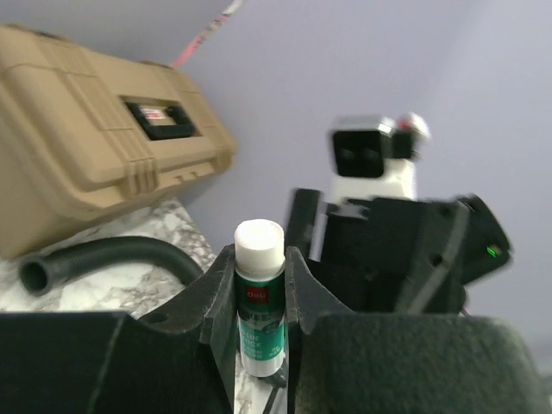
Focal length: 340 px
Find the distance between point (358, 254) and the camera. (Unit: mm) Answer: 235 mm
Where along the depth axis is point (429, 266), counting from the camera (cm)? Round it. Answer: 19 cm
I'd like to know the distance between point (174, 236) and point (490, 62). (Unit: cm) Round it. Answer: 72 cm
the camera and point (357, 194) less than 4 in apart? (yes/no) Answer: no
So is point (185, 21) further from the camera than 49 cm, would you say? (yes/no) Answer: yes
